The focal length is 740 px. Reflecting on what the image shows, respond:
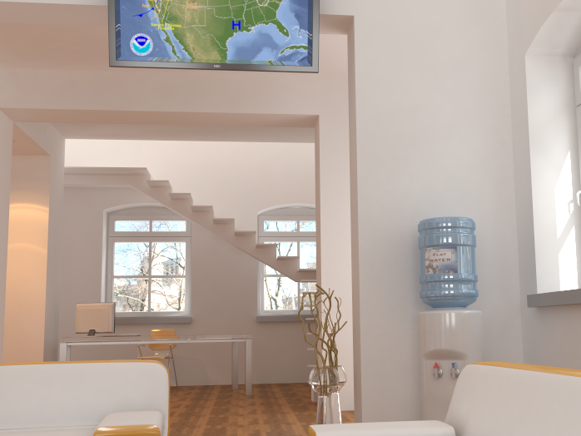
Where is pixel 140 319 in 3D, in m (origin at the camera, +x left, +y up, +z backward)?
(2.20, -1.50, -11.00)

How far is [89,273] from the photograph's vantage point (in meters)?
11.1

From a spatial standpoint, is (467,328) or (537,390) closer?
(537,390)

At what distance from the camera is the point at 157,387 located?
367cm

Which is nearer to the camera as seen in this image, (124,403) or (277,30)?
(124,403)

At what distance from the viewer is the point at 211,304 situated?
11.2 m

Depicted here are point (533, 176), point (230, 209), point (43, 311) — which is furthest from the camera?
point (230, 209)

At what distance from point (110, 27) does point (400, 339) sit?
2.81m

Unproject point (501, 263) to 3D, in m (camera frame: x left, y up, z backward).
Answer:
(-1.46, -0.31, -5.01)

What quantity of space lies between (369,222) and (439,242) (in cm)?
59

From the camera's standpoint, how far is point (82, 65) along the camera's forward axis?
24.2ft

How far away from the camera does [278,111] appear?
25.0 feet

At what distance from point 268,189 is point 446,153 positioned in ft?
21.5

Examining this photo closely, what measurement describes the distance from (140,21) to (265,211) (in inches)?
273

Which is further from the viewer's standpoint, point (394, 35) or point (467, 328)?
point (394, 35)

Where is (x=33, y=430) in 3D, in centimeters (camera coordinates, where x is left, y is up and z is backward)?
(118, -98, -348)

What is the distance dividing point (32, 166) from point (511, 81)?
20.9ft

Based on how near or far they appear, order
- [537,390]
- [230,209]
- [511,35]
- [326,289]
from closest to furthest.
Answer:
[537,390]
[511,35]
[326,289]
[230,209]

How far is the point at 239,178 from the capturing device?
11496 millimetres

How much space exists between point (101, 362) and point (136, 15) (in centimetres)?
240

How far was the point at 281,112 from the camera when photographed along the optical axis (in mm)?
7607

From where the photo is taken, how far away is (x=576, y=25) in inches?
182

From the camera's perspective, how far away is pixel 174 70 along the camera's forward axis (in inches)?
296
